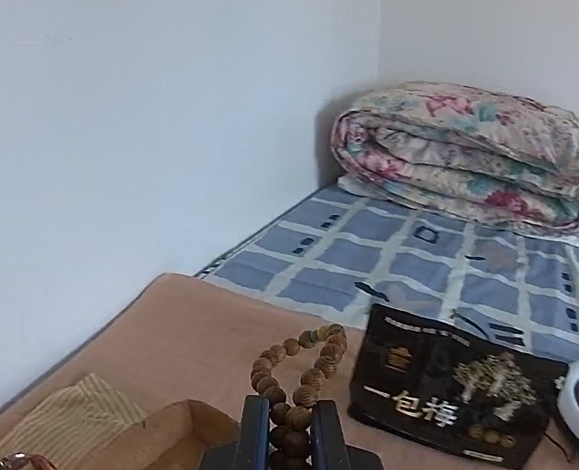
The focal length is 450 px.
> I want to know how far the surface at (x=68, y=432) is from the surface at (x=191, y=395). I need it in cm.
16.4 centimetres
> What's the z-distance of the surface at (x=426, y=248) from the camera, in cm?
97.1 centimetres
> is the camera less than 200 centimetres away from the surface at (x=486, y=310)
Yes
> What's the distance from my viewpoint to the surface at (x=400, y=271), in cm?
86.4 centimetres
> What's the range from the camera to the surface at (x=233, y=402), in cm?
53.1 centimetres
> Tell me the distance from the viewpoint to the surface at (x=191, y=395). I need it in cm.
53.6 centimetres
